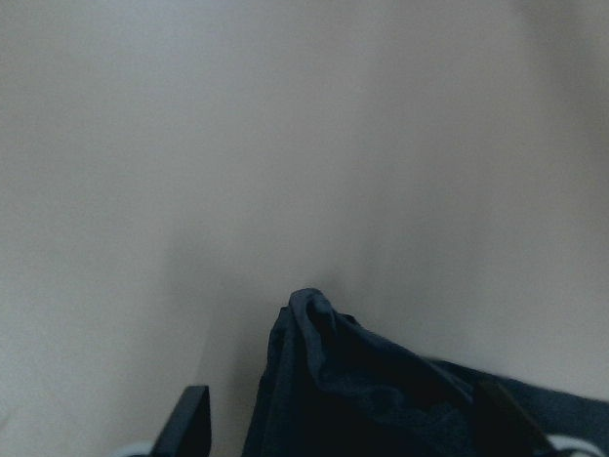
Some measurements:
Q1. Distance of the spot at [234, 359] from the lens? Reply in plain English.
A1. Somewhere near 24.5cm.

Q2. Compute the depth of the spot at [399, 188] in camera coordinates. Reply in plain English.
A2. 31.4cm, roughly.

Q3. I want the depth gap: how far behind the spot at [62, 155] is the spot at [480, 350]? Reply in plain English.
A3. Roughly 4.2cm farther from the camera.

